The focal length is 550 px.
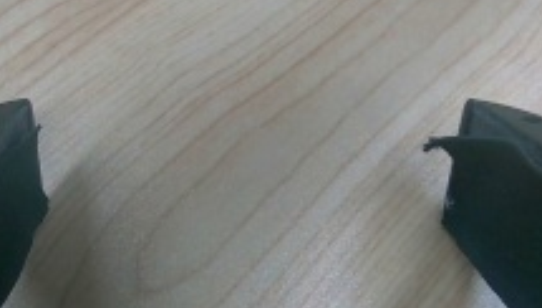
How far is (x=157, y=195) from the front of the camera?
10.1 centimetres

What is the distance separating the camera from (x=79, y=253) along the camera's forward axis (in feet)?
0.312

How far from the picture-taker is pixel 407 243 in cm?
10.4

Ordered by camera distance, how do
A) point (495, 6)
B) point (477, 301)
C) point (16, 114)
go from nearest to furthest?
point (16, 114), point (477, 301), point (495, 6)

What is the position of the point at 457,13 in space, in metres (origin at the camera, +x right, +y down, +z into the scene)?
(0.041, -0.031, 0.127)

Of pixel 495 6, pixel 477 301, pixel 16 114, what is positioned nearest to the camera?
pixel 16 114

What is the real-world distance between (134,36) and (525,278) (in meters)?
0.084

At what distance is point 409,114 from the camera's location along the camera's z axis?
115 mm

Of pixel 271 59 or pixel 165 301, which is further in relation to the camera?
pixel 271 59

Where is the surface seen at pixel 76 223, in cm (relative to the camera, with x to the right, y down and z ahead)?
(-3.6, 1.3, 9.7)

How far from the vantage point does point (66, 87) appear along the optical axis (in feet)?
0.355

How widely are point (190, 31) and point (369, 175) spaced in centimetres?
4.8

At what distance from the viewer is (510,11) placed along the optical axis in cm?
12.9

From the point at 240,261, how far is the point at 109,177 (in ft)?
0.096

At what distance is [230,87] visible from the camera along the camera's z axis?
113mm

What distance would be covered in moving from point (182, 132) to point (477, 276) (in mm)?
60

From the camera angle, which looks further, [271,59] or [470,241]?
[271,59]

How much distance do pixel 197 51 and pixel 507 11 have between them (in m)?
0.070

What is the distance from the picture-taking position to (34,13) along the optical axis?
0.114 meters

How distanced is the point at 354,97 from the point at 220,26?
32 millimetres

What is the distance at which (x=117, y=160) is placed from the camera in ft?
0.339

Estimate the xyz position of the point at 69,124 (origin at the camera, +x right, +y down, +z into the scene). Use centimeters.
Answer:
(-4.0, -0.6, 10.5)
